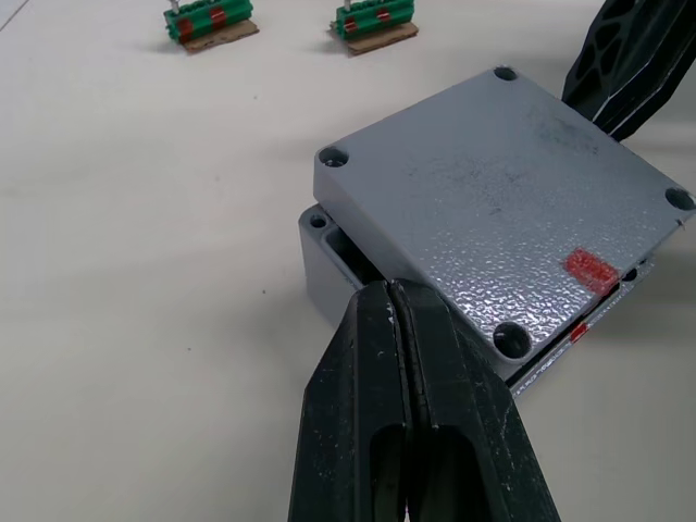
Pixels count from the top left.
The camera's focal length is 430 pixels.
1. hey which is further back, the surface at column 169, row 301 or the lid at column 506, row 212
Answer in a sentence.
The surface at column 169, row 301 is the more distant one.
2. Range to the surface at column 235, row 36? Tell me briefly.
Maybe 23.1 centimetres.
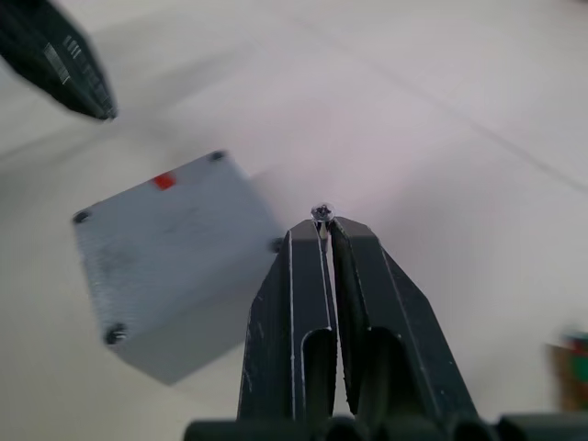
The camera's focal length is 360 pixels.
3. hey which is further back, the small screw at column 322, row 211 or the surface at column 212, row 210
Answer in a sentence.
The surface at column 212, row 210 is the more distant one.
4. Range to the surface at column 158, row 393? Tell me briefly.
Maybe 15.0 centimetres.
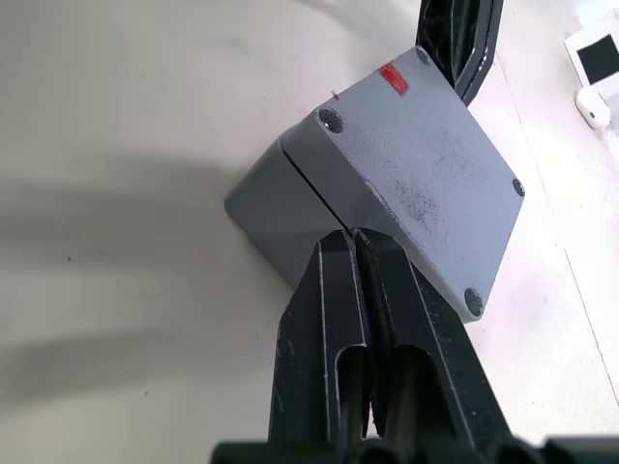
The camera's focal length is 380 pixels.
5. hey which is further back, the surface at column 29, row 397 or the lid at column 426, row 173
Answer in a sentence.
The lid at column 426, row 173 is the more distant one.
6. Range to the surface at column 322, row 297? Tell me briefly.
Maybe 7.0 centimetres.
